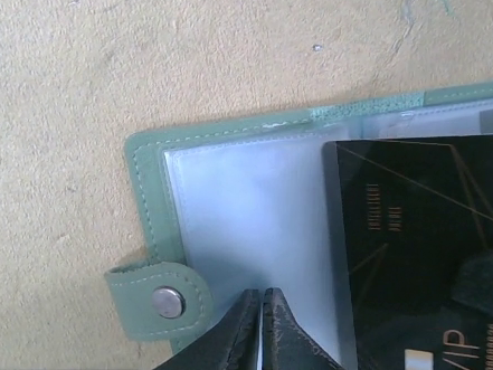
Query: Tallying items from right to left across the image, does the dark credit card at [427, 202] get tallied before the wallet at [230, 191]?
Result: yes
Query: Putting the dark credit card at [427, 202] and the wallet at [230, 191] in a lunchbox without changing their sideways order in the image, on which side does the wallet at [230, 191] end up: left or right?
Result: left
